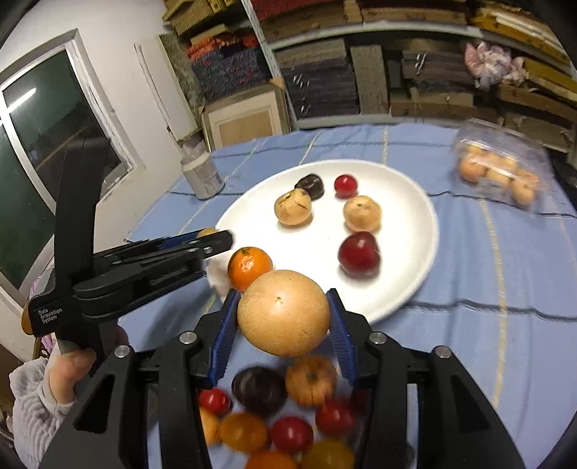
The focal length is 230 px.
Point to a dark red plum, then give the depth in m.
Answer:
[360, 254], 0.189 m

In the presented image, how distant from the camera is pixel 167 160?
4.204 ft

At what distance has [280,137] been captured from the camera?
54.9 centimetres

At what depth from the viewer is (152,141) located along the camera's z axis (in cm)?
116.1

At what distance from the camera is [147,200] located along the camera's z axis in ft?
3.97

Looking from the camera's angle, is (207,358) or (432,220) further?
(432,220)

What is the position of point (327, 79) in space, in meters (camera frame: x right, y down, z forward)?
(0.217, -0.836, 1.013)

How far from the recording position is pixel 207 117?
1.33m

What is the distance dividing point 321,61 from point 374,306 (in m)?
1.25

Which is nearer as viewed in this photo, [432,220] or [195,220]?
[432,220]

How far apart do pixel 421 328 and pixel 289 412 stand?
0.13 metres

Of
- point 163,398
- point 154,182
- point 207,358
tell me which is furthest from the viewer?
point 154,182

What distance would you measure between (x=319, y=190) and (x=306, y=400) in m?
0.25

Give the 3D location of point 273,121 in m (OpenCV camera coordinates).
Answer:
(-0.082, -0.641, 1.181)

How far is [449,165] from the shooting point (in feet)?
0.97

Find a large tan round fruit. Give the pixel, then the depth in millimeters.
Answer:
[284,309], 96 millimeters

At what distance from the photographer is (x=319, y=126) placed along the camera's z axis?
1234 mm

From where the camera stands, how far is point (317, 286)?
11.2 centimetres

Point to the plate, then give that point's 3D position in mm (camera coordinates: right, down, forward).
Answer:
(408, 224), at (131, -11, 224)

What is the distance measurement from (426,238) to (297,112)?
1.26m
